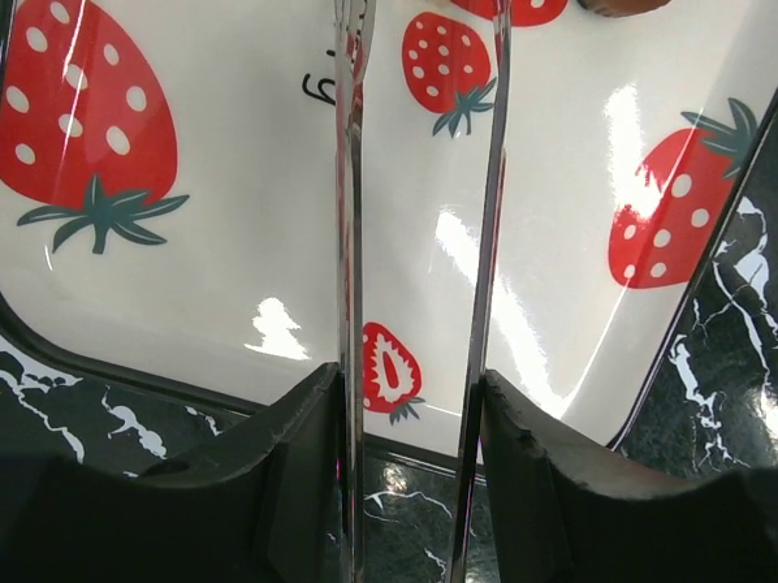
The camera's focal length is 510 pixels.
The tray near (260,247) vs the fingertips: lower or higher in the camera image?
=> Higher.
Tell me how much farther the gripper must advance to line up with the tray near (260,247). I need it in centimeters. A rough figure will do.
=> ~7 cm.
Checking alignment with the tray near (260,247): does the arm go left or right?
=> Left.
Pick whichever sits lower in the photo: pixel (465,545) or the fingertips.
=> Pixel (465,545).
